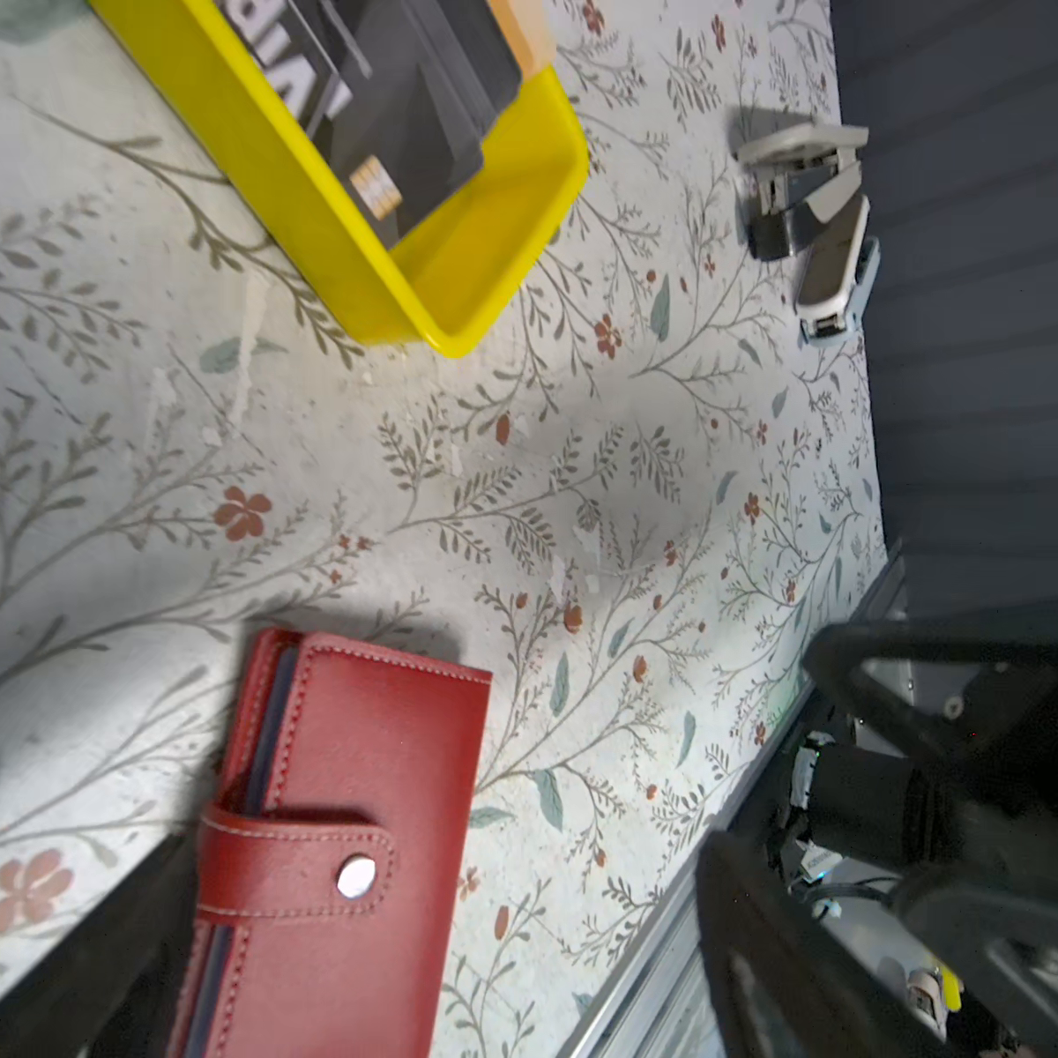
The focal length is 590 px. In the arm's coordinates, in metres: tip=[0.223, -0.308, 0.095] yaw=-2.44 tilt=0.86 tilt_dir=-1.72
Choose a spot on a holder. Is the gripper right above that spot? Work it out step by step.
Holder: at (339, 844)
Spot straight below the gripper: (277, 771)
Offset right in the picture ≈ 0.014 m
Offset up in the picture ≈ -0.019 m
Picture right, in the arm's axes = (cos(yaw), sin(yaw)) = (cos(-2.44), sin(-2.44)) = (-0.764, -0.645)
Picture up, in the arm's axes = (-sin(yaw), cos(yaw)) = (0.645, -0.764)
Move = offset right × picture right + offset up × picture up = 0.014 × (-0.764, -0.645) + (-0.019) × (0.645, -0.764) = (-0.023, 0.005) m
New position = tip + move = (0.223, -0.308) + (-0.023, 0.005) = (0.200, -0.303) m
Distance to move = √((-0.023)² + 0.005²) = 0.024 m
Lined up (within 0.02 m)? 0.024 ≥ 0.02, so no
